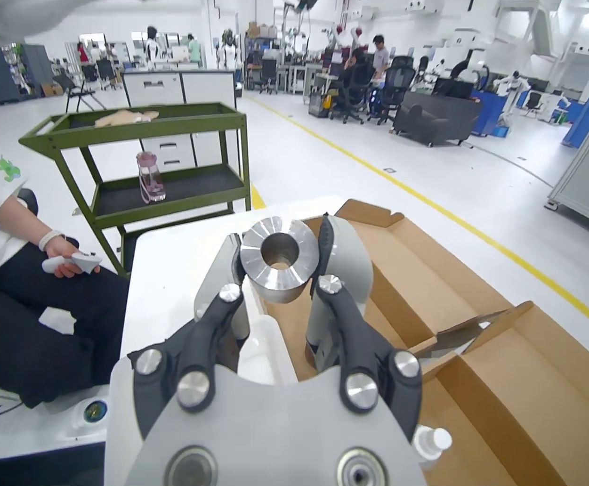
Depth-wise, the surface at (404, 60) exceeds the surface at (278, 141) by 1.7 ft.
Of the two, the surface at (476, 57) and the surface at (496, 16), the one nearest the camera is the surface at (476, 57).
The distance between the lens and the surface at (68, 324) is 2.1 ft.
